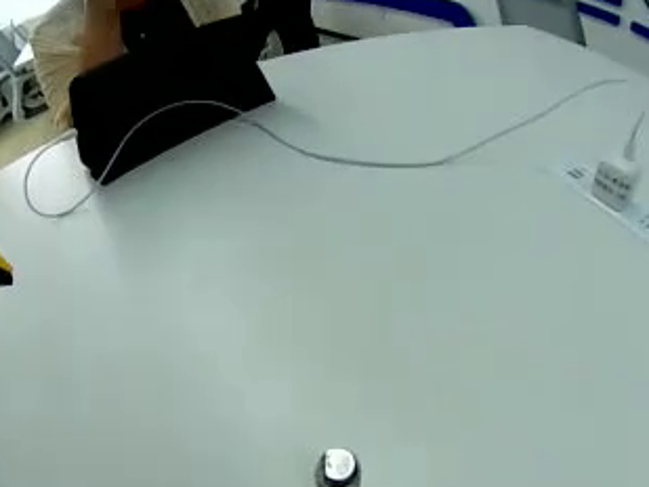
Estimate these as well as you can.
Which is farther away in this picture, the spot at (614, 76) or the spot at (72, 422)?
spot at (614, 76)

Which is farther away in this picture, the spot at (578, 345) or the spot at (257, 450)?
spot at (578, 345)

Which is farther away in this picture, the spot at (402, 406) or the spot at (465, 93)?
spot at (465, 93)

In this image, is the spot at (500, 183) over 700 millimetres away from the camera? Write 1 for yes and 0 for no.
0

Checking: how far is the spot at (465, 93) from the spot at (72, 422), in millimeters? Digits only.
526

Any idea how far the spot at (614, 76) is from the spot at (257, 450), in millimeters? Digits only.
832

